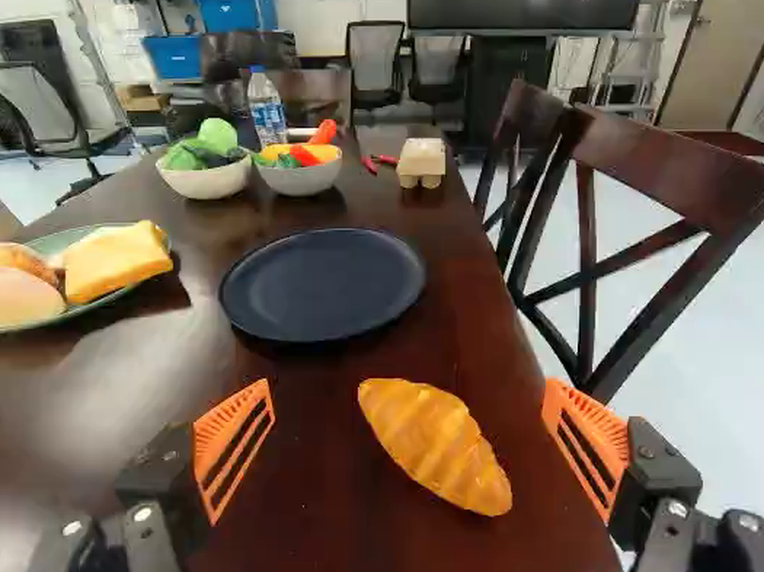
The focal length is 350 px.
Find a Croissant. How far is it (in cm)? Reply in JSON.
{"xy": [425, 428], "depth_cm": 24.2}
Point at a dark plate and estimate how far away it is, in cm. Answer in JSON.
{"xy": [325, 284], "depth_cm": 44.3}
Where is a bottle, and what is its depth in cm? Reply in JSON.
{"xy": [267, 109], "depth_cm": 68.3}
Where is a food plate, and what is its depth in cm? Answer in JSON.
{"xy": [53, 243], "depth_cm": 49.2}
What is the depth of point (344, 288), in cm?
43.5
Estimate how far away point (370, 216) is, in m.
0.61
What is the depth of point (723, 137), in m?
3.47
